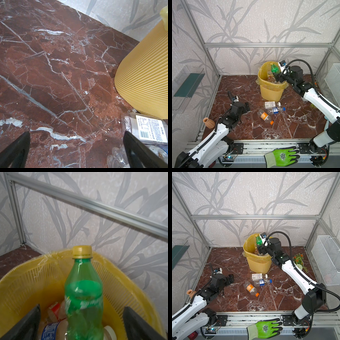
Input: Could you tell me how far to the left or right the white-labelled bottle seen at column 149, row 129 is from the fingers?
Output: Right 192 mm.
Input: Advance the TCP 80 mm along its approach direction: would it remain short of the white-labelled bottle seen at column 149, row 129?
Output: Yes.
